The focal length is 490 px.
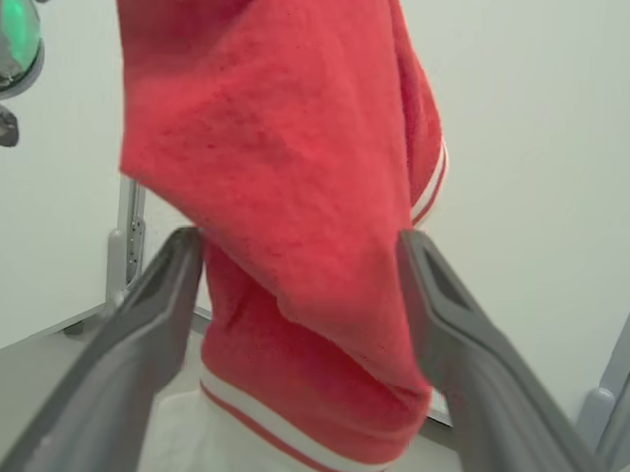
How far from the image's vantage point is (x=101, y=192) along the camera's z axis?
914 millimetres

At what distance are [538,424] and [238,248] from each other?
0.198 feet

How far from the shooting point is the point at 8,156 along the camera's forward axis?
0.709m

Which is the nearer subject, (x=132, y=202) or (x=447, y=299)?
(x=447, y=299)

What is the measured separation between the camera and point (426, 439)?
3.112ft

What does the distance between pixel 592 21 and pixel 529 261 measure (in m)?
0.372

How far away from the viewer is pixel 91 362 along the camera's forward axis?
0.236 ft

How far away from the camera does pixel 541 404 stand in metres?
0.071

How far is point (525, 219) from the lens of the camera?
79.5cm

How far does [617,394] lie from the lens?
80.2 cm

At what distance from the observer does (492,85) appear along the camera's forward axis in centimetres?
76.3

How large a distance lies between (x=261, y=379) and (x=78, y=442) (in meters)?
0.080

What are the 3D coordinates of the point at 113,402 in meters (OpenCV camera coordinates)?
(-0.029, 0.024, 0.068)

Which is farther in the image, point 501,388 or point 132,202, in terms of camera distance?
point 132,202

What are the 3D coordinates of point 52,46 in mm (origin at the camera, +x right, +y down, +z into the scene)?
(-415, -301, 718)

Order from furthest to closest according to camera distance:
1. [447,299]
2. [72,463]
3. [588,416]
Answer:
[588,416] > [447,299] > [72,463]

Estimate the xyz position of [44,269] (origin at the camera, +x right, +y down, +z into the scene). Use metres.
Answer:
(-0.490, 0.063, 0.848)

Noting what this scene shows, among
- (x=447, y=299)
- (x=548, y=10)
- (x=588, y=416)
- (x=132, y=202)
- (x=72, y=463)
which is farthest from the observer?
(x=132, y=202)

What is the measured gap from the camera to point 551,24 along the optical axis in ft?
2.343

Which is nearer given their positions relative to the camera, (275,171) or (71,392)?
(71,392)

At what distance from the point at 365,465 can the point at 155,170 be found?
0.105 m

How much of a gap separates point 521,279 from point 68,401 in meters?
0.841
